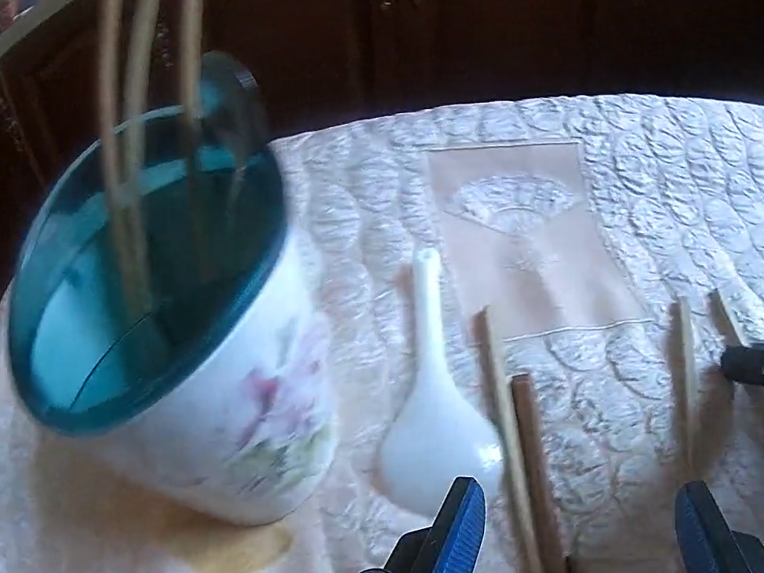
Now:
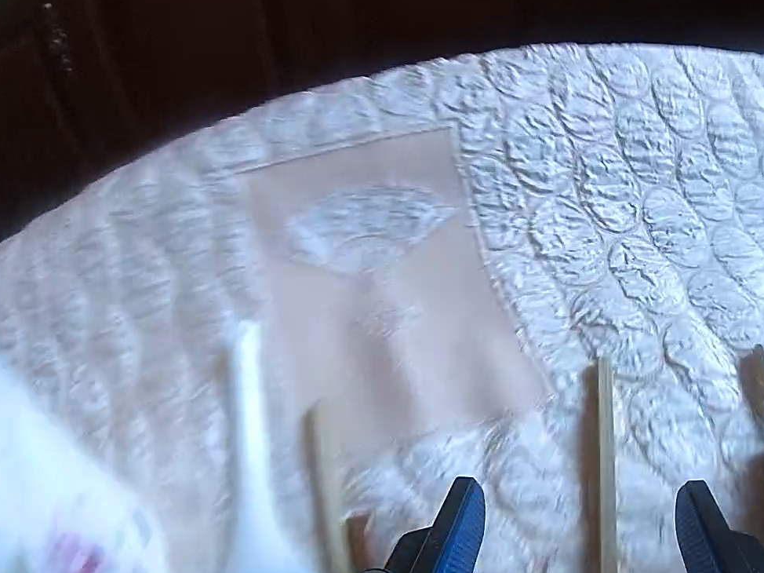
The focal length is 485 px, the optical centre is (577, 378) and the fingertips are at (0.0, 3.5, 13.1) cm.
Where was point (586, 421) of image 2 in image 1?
[673, 334]
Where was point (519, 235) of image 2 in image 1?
[623, 220]
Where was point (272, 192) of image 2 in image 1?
[447, 168]
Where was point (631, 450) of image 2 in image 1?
[703, 354]
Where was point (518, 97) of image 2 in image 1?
[622, 128]
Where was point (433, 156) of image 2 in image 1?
[565, 161]
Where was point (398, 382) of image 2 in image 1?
[544, 299]
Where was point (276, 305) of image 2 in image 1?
[448, 244]
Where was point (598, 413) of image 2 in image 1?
[681, 330]
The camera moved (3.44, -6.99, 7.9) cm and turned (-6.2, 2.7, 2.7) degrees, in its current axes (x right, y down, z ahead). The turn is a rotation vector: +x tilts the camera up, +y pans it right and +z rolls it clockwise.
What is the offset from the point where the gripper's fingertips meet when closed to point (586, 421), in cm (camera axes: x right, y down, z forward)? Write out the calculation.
In image 1: (673, 334)
Lens distortion: small
Without the rotation = (673, 334) rotated by (6.2, -2.7, -2.7) degrees = (647, 277)
Shift in y = 277 - 421 = -144 px
Pixels from centre = 277 - 378 = -101 px
Depth = (focal length * move down - pixels from centre * move ahead) / shift = (485 * (-6.99) - (-101) * 7.9) / (-144) = (-3390.15 - (-797.9)) / (-144) = -2592.25 / (-144) = 18.0 cm
Right of the camera = (x - centre x) * depth / focal length = (586 - 577) * 18.0 / 485 = 0.3 cm
Down from the camera = (y - centre y) * depth / focal length = (421 - 378) * 18.0 / 485 = 1.6 cm
From the fingertips = (right, down, depth) - fingertips = (0.3, 1.6, 18.0) - (0.0, 3.5, 13.1) = (0.3, -1.9, 4.9) cm
Between the fingers? no
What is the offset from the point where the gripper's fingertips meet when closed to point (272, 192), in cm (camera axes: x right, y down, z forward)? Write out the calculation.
In image 1: (447, 168)
Lens distortion: too large to triangulate
Depth: about 16.6 cm
Right of the camera: about -13.1 cm
Down from the camera: about -7.9 cm
From the fingertips = (right, down, depth) - fingertips = (-13.1, -7.9, 16.6) - (0.0, 3.5, 13.1) = (-13.1, -11.4, 3.5) cm
Between the fingers? no
